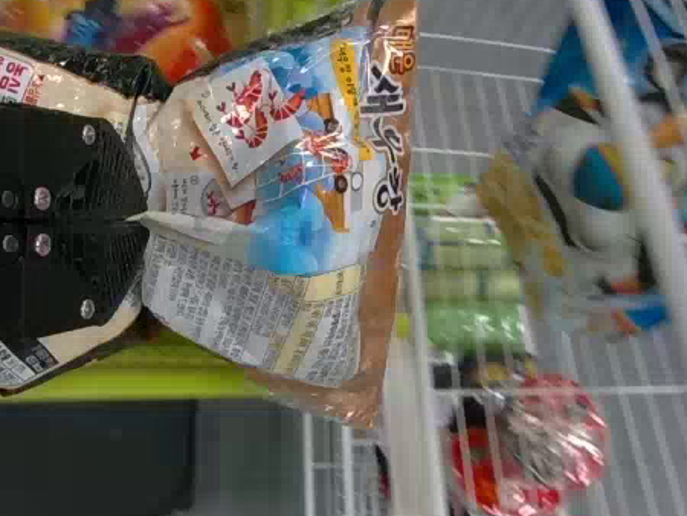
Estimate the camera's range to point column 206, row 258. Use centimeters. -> Estimated at 19.0 centimetres.
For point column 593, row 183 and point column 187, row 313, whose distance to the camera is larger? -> The farther one is point column 593, row 183.
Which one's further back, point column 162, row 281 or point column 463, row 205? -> Point column 463, row 205 lies farther out.
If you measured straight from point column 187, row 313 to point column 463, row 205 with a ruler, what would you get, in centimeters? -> About 64.5 centimetres apart.
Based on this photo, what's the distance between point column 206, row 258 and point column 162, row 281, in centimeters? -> They're about 1.6 centimetres apart.
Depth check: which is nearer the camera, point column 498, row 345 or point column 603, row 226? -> Point column 603, row 226 is the nearer one.
